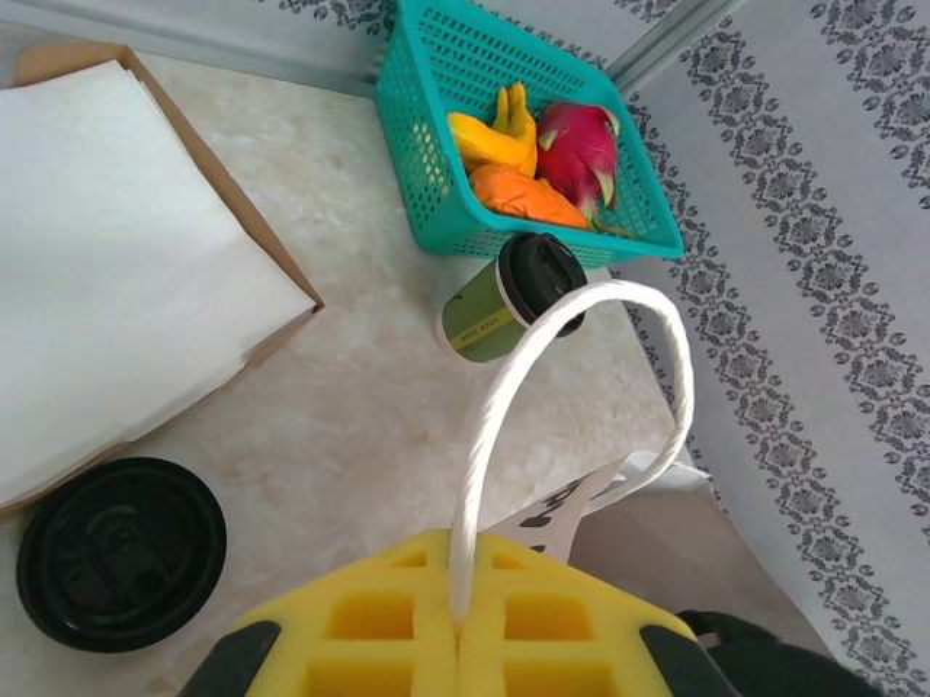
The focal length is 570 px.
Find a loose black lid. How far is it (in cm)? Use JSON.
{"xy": [121, 552], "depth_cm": 28.6}
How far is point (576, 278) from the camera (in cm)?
45.6
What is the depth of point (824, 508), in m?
0.678
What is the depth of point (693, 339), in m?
0.764
